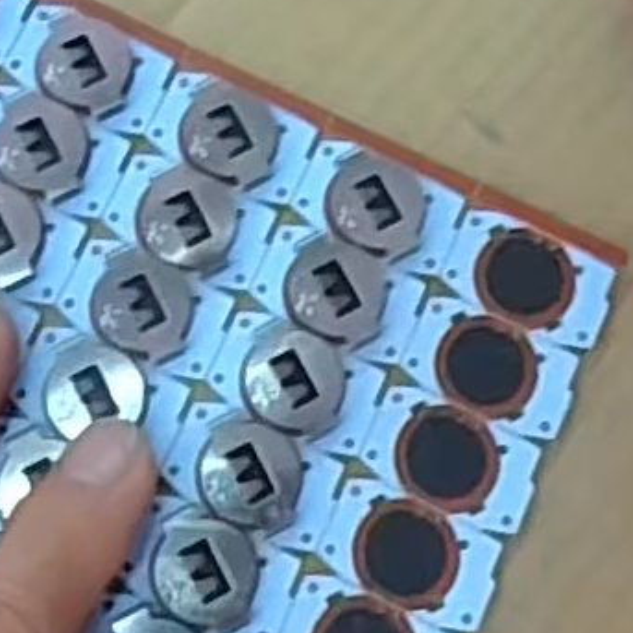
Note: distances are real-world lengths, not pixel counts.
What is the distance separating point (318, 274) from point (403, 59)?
0.160 ft

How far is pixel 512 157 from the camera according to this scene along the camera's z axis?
0.822ft

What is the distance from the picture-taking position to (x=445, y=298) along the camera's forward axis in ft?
0.79

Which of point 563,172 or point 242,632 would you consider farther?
point 563,172

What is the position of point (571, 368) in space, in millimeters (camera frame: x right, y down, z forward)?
(45, 9, 240)

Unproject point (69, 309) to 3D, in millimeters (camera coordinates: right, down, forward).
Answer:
(-45, -1, 231)

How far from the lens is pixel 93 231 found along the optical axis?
233mm

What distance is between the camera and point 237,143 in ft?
0.78

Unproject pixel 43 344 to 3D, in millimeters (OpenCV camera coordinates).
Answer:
(-49, 5, 228)

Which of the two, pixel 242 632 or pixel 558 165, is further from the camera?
pixel 558 165

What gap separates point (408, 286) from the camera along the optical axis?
0.24 m

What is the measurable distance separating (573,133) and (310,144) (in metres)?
0.05

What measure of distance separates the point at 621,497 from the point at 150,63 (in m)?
0.12

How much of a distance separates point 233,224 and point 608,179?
0.07 meters

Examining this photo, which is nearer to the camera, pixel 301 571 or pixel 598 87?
pixel 301 571

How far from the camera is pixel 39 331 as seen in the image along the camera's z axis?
0.23 metres

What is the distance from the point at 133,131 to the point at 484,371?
77 millimetres

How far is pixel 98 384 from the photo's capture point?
0.23m

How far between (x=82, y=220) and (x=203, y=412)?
0.136 ft

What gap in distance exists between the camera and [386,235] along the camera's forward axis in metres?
0.24

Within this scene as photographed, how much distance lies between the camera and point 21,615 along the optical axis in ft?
0.62
